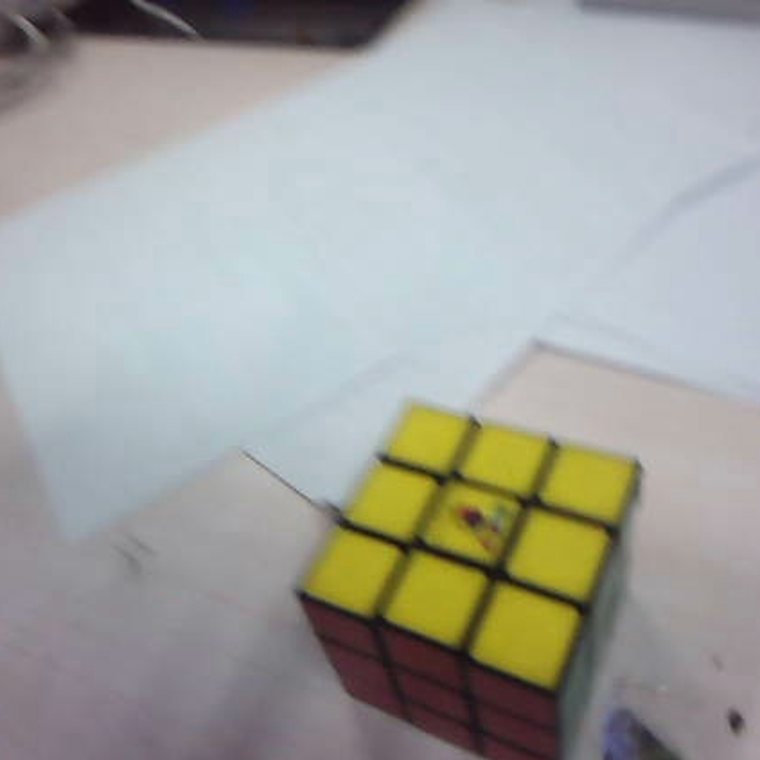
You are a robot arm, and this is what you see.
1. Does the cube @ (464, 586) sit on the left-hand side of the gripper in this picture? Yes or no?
No.
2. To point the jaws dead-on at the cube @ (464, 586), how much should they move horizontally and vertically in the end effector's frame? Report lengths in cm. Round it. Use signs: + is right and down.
[3, 4]
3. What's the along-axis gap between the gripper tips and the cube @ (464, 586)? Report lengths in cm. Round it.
6
